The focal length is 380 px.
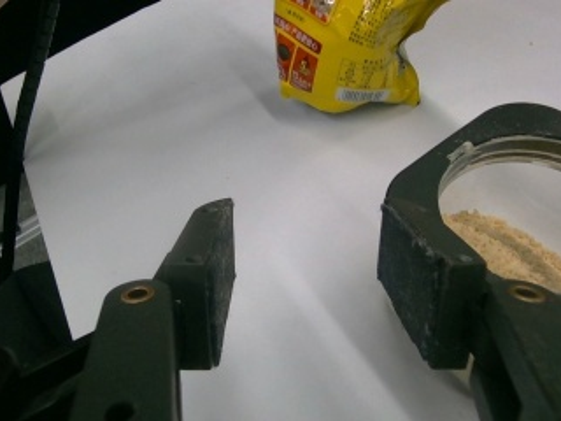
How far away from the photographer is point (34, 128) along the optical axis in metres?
0.358

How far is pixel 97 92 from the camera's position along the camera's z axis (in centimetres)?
36.8

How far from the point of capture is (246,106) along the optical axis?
30.2cm

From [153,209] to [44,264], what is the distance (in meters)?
0.107

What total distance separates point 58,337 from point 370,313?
0.652 ft

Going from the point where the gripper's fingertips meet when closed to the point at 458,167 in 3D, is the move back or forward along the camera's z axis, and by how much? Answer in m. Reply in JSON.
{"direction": "forward", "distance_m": 0.022}

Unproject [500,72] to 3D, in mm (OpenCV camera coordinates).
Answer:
(151, -95, 261)

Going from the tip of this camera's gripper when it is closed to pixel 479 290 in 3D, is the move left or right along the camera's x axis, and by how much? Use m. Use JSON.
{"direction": "right", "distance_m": 0.028}

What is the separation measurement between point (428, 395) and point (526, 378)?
13.0 cm

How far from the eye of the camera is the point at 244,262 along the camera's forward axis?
0.222 m

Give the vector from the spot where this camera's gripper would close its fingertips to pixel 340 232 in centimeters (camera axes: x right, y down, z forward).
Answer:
(2.7, 0.6, 10.7)

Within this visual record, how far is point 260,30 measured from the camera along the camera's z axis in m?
0.363

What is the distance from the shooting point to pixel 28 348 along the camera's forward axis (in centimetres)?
24.5

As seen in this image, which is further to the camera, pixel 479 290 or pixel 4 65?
pixel 4 65

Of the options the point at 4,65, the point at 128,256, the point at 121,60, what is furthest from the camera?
the point at 4,65

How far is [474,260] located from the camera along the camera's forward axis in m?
0.070

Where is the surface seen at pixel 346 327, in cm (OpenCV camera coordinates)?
(3.2, 5.8, 18.8)

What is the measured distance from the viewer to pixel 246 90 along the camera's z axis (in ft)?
1.030

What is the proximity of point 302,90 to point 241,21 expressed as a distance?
7.25 inches

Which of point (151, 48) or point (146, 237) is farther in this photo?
point (151, 48)

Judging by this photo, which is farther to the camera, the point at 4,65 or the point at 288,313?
the point at 4,65

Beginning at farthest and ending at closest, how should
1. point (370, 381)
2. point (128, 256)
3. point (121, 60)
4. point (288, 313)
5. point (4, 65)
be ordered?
point (4, 65) → point (121, 60) → point (128, 256) → point (288, 313) → point (370, 381)

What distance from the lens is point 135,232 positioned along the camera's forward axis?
0.838ft

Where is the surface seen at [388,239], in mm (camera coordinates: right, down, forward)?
(27, 7, 96)

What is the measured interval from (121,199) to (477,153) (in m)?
0.234

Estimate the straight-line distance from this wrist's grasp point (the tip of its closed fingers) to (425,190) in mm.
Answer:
40

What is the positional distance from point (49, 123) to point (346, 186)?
0.293m
